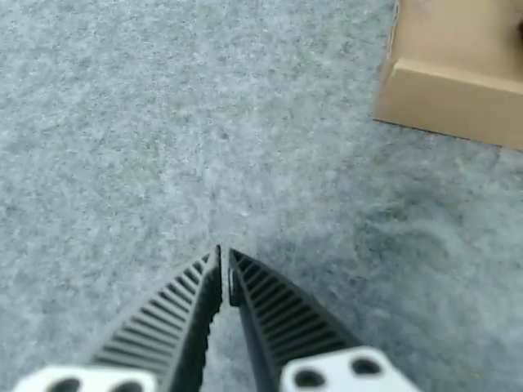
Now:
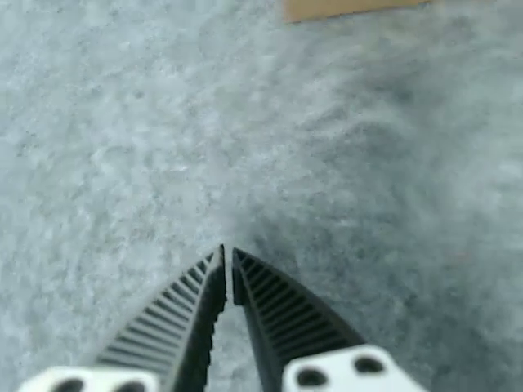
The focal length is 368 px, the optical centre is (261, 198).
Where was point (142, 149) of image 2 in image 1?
[211, 181]
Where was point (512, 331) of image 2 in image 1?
out of view
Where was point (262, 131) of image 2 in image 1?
[326, 201]
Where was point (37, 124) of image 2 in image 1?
[118, 127]
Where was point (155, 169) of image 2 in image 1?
[218, 203]
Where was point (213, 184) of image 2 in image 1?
[269, 233]
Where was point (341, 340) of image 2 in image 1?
on the gripper
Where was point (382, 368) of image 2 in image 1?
on the gripper
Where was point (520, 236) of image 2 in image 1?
out of view
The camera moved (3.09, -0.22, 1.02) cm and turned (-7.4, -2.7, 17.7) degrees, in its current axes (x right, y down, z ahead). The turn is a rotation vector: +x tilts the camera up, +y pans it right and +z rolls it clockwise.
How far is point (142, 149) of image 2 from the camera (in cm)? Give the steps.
Match in image 1: (211, 181)
Lens distortion: small
Without the rotation = (211, 181) rotated by (7.4, 2.7, -17.7) degrees = (218, 147)
Shift in x = 218 − 142 = 76 px
Pixels from centre = 218 − 261 = -43 px
Depth = (focal length × move right − pixels from centre × move ahead) / shift = (368 × 3.09 − (-43) × 1.02) / 76 = (1137.12 − (-43.86)) / 76 = 1180.98 / 76 = 15.5 cm
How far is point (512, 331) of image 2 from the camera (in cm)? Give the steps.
Match in image 1: out of view, so can't triangulate
Depth ≈ 11.6 cm
